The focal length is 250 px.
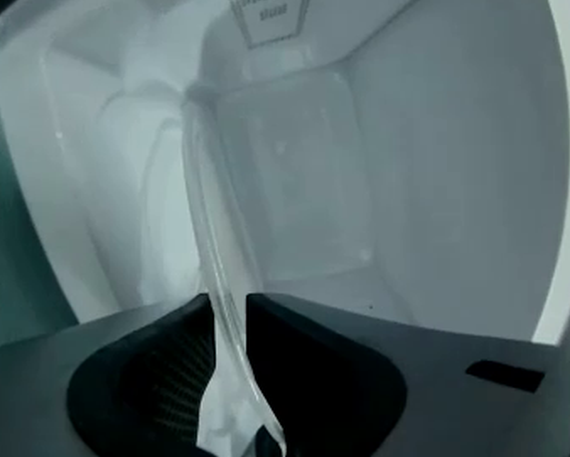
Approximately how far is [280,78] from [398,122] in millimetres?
144

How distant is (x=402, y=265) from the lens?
0.960 ft

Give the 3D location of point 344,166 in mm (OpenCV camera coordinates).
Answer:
(76, -75, 315)

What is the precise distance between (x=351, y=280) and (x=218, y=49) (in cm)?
32.0

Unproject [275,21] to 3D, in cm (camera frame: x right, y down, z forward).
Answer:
(0.0, -15.3, 15.3)

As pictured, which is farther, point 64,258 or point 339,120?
point 339,120

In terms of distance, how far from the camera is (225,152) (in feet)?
0.975

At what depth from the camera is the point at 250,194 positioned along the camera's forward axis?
12.84 inches

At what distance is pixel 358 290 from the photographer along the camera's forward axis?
1.143 ft

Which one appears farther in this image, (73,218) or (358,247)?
(358,247)

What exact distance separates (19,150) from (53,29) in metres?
0.048

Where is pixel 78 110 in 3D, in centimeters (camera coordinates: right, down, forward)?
(-8.1, -4.4, 7.2)

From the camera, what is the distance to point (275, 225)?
1.130 ft

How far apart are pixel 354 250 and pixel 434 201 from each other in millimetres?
160

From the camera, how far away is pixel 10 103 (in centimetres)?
5.1

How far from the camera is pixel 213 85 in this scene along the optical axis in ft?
0.742

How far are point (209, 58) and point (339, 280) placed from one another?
31.5 centimetres

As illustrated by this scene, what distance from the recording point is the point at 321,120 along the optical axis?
29.4 cm

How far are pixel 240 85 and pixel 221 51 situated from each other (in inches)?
3.75

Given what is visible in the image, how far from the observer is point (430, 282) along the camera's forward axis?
0.799ft

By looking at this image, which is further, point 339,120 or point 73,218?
point 339,120
